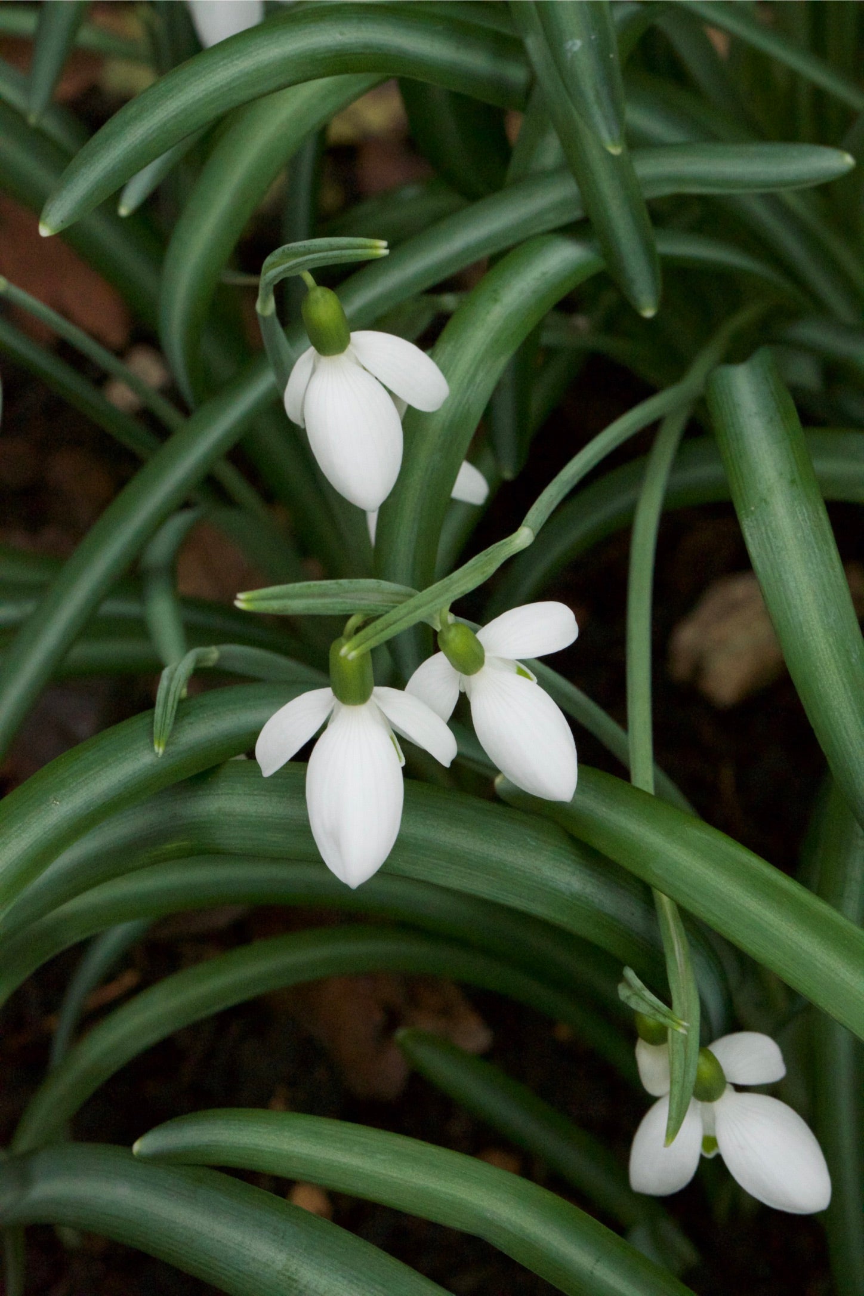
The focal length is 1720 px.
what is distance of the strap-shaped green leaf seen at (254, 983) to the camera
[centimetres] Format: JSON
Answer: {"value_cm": 28.5}
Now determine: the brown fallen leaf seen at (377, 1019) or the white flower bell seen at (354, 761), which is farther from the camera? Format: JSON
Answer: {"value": "brown fallen leaf"}
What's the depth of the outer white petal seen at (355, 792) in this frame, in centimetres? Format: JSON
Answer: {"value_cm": 20.7}
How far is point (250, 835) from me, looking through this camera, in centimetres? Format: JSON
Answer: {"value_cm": 24.1}
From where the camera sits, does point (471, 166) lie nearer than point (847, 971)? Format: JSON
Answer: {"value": false}
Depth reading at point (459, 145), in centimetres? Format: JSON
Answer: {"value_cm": 30.2}
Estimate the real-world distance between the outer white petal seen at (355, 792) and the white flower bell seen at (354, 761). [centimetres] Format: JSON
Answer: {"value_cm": 0.4}
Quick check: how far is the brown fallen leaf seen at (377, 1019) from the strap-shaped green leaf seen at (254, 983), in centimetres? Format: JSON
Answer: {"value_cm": 8.0}
